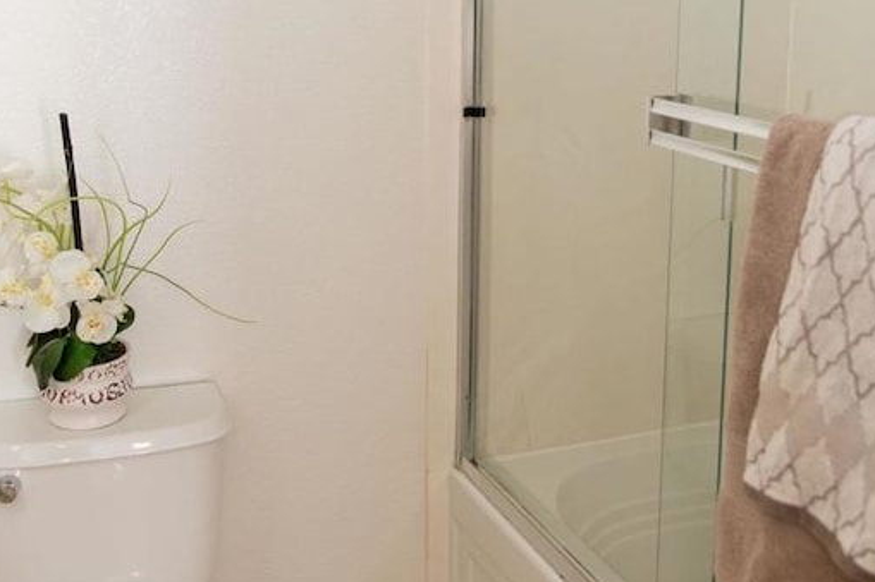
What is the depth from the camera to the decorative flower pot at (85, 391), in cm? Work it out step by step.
Opposite edges: (46, 415), (132, 383)
Real span parallel to the image plane ≈ 14.0 cm
Span in pixels = √((132 - 46)² + (415 - 383)²) = 92 px
Focal length ≈ 1150 px
Distance from the camera = focal length × real span / span in pixels = 1150 × 14.0 / 92 = 175.0 cm
